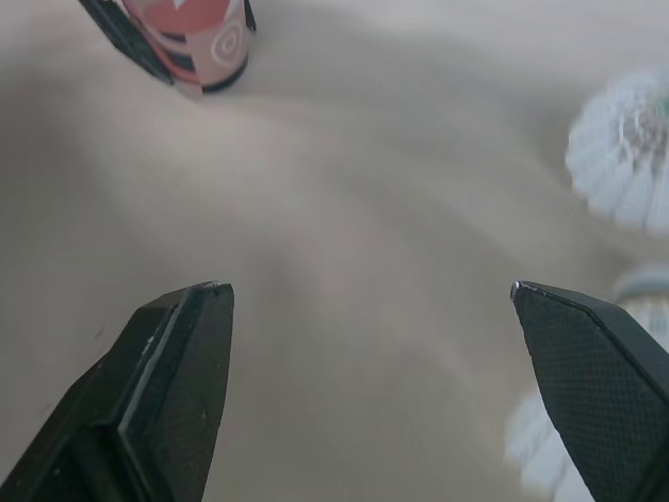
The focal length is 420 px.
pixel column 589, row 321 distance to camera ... 70 millimeters
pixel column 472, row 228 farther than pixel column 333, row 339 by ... 21 millimeters
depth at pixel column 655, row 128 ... 171 millimeters
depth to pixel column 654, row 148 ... 165 millimeters
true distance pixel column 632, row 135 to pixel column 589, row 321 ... 141 millimeters
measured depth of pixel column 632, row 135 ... 171 millimeters
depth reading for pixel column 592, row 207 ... 156 millimeters
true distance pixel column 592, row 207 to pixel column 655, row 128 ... 52 millimeters
